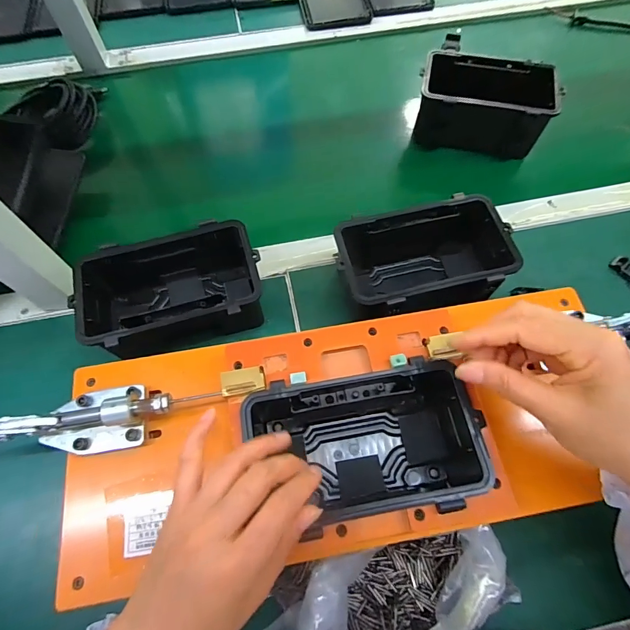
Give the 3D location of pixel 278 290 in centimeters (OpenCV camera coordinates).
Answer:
(-4.3, -3.0, 46.1)

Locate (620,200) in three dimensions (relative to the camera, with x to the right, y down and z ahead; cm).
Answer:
(39.7, -14.9, 50.1)

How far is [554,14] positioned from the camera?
67.0cm

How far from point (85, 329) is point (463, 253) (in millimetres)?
418

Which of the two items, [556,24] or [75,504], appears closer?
[75,504]

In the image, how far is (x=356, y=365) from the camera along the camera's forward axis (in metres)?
0.318

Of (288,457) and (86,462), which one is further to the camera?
(86,462)

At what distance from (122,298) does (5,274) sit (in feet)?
0.350

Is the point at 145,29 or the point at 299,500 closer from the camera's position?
the point at 299,500

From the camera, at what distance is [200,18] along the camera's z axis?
68.0 cm

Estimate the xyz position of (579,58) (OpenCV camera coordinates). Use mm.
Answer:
(478, -463, 697)

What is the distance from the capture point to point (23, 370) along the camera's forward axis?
0.525 m

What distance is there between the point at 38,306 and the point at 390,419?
0.415 m

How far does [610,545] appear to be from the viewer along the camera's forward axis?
0.336m

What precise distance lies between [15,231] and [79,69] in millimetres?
433

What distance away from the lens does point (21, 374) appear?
523 millimetres

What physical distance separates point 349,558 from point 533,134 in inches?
21.29

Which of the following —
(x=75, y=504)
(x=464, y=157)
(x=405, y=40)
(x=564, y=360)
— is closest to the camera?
(x=564, y=360)

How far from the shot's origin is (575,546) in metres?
0.358

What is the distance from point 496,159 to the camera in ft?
1.755

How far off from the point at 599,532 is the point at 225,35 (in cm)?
85.4

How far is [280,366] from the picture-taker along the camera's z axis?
319 millimetres

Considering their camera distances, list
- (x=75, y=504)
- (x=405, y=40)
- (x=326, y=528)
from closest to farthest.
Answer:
(x=326, y=528) < (x=75, y=504) < (x=405, y=40)
